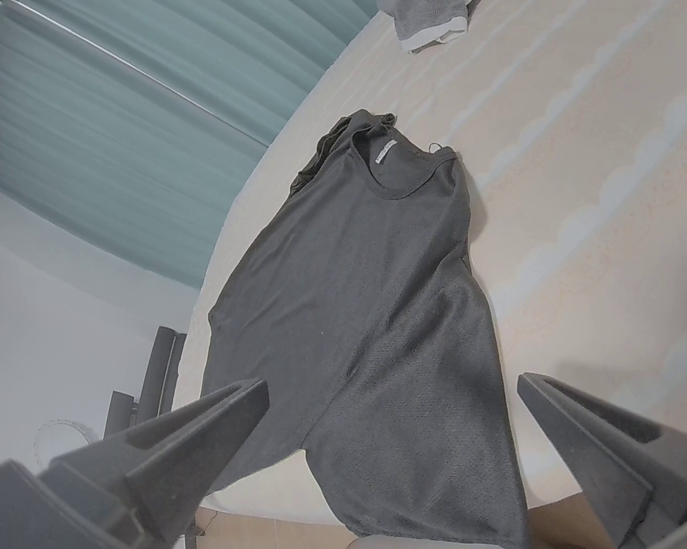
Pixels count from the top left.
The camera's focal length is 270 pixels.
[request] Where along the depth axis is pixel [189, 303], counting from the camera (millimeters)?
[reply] The camera is 2462 millimeters from pixel [189, 303].
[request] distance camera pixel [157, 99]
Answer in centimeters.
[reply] Around 128 centimeters.
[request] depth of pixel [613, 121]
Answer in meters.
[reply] Pixel [613, 121] sits about 0.09 meters away.
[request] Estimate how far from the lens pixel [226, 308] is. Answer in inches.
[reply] Maybe 23 inches.
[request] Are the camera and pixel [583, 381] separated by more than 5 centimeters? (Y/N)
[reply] Y
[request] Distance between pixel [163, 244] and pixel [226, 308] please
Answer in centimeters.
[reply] Roughly 202 centimeters in a straight line.
